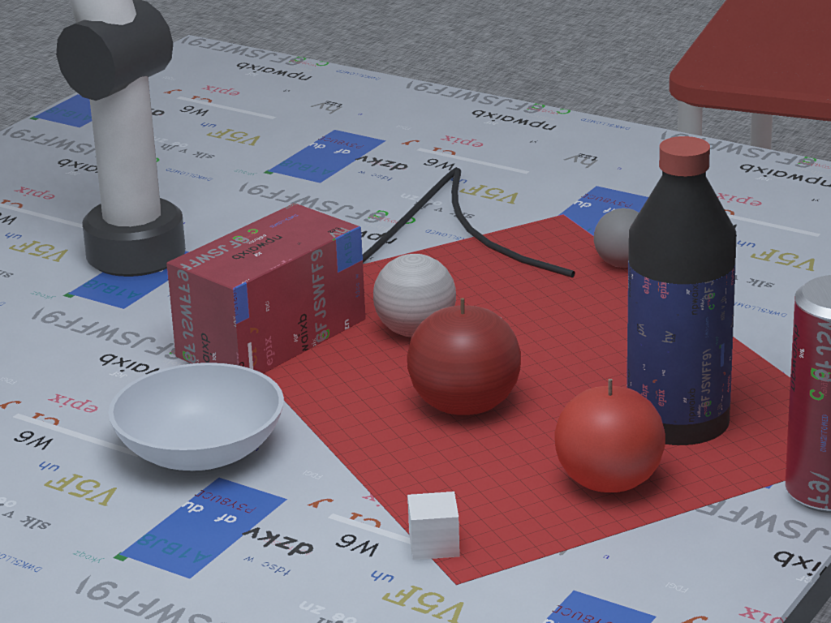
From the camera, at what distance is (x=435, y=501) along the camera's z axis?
125.8 centimetres

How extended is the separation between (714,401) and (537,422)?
0.115 m

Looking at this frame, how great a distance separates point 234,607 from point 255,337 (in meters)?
0.265

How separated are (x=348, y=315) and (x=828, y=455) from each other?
38.4cm

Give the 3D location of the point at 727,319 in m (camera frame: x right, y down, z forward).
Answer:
(0.190, 0.005, 1.332)

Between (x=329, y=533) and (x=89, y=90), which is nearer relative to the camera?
(x=329, y=533)

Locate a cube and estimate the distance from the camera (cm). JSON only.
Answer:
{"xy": [433, 526], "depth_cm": 124.5}

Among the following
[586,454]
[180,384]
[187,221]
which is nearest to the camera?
[586,454]

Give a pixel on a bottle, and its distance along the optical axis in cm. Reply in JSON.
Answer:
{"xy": [682, 298], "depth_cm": 131.0}

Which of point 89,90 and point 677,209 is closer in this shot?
point 677,209

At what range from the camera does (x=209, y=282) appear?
1.424 meters

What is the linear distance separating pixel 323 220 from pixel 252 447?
8.75 inches

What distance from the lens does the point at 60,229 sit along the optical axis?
1.674 meters

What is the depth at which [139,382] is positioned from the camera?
4.559 feet

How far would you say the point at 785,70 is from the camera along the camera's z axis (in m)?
2.495

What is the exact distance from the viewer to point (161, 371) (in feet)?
4.593

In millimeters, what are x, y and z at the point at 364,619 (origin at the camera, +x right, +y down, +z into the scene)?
(-28, 170, 1205)

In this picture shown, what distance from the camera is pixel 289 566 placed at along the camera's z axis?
1254 millimetres

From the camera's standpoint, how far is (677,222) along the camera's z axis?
1.298 meters
